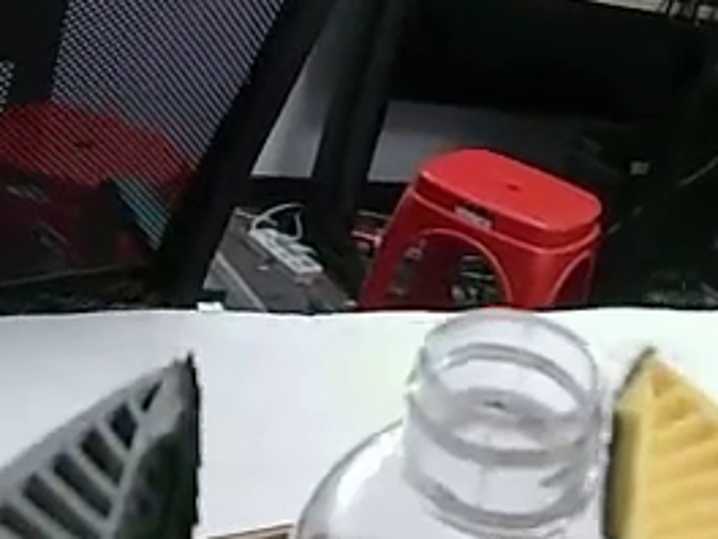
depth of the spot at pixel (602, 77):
2955 mm
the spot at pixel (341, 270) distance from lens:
2773 mm
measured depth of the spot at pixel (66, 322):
600 mm
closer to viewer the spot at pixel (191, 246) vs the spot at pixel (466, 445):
The spot at pixel (466, 445)
